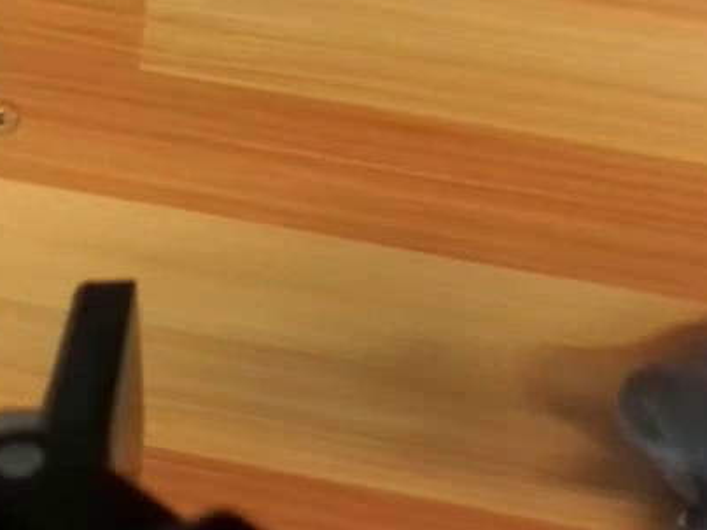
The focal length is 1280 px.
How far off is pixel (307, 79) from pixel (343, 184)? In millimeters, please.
26
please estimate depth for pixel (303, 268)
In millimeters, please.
309
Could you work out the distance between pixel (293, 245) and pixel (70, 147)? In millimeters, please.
58
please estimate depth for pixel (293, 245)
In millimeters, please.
307
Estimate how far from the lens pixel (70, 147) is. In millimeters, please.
304
